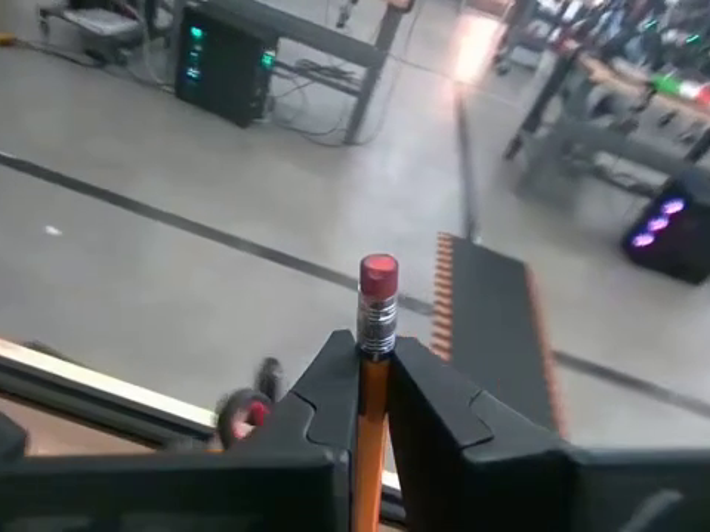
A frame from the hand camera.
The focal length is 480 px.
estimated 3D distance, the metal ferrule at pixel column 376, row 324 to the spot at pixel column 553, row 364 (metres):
1.96
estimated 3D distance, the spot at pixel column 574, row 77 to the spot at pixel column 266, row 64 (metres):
1.99
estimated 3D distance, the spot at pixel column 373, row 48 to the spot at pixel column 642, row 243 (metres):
1.92
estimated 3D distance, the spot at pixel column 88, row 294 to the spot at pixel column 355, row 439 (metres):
1.70
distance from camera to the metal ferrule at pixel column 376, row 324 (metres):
0.09
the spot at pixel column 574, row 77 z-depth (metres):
3.18
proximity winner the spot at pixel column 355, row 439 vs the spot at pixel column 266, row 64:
spot at pixel column 355, row 439
